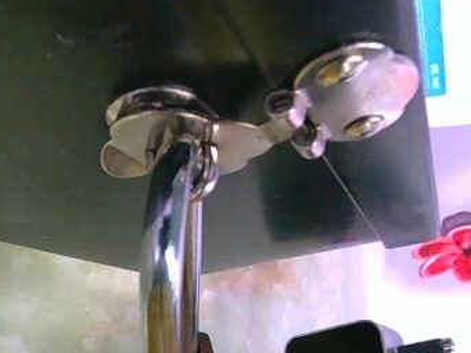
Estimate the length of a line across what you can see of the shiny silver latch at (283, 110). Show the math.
True span ≈ 4.4 cm
Opposite edges: (103, 150), (418, 82)
Span in the image = sqrt((418 - 103)^2 + (150 - 82)^2) = 322 px
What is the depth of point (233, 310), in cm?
29.0
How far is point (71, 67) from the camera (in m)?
0.06
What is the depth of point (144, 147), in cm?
7.7
